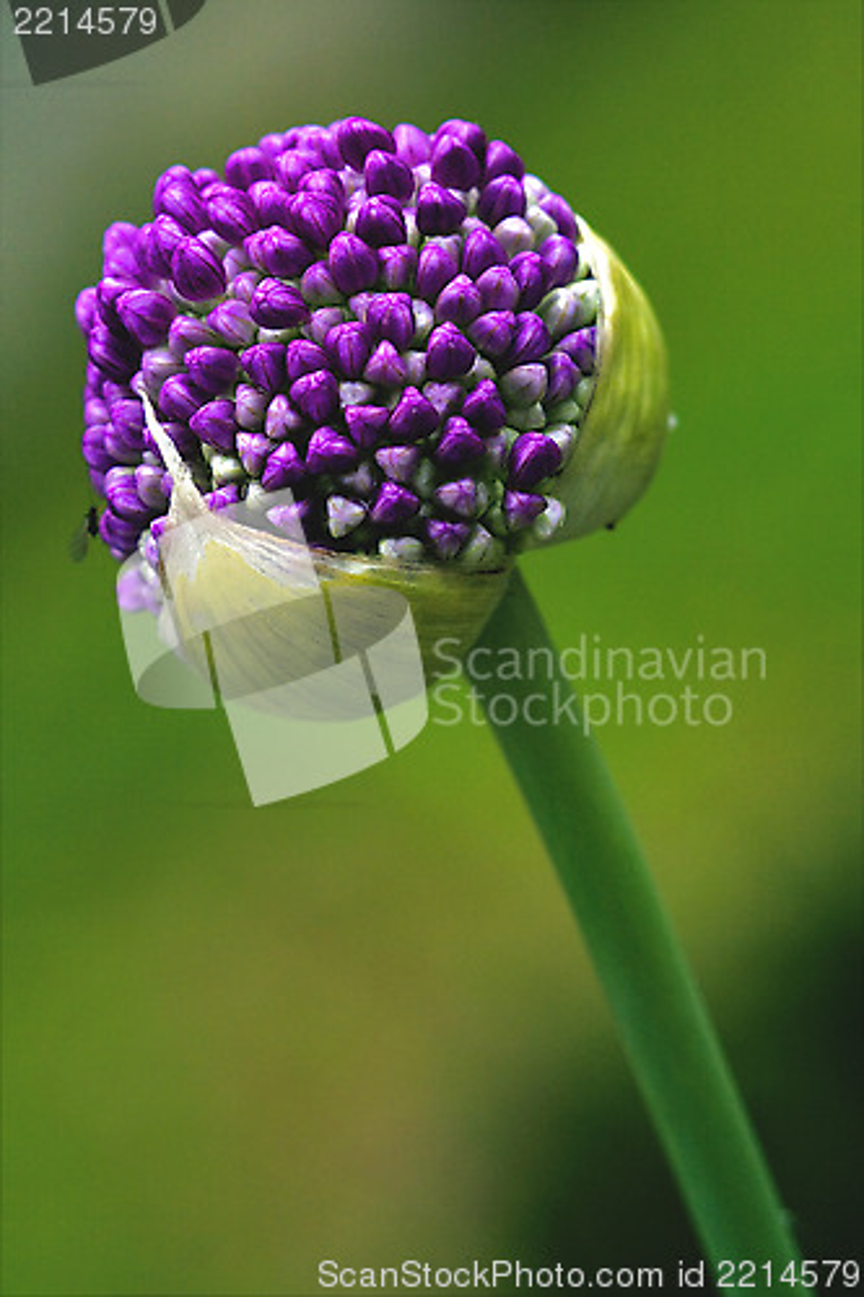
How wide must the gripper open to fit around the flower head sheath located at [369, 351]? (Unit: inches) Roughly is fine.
2 in
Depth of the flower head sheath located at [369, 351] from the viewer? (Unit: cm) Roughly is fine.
18 cm
